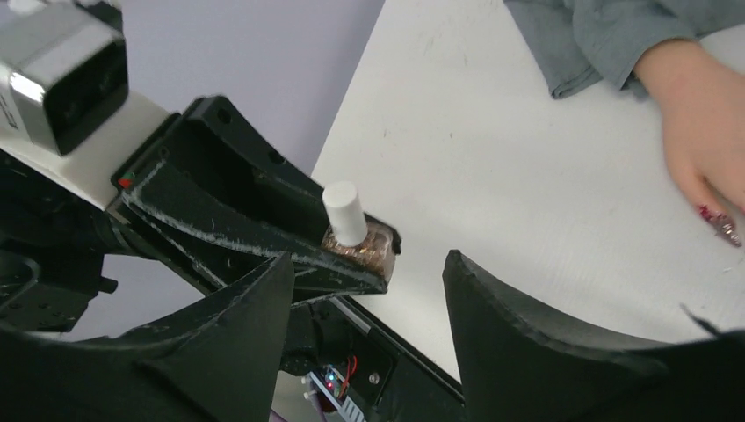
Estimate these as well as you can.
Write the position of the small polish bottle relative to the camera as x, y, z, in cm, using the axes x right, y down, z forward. (-0.7, 1.2, 18.1)
